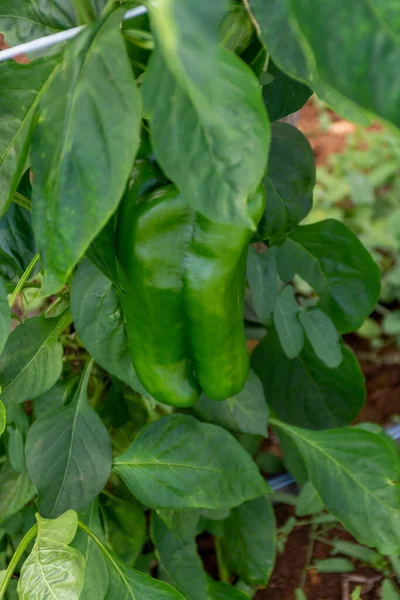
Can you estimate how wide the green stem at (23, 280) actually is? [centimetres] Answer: About 0.3 cm across.
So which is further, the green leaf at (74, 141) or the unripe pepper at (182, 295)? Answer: The unripe pepper is the farther one.
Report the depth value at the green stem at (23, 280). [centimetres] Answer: The camera is 57.5 cm from the green stem at (23, 280).
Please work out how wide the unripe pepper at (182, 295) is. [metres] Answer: 0.066 m, roughly.
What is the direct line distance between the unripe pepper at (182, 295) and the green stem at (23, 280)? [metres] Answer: Close to 0.105 m.
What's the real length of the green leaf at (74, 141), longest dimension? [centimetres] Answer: I make the green leaf at (74, 141) about 12.5 cm.
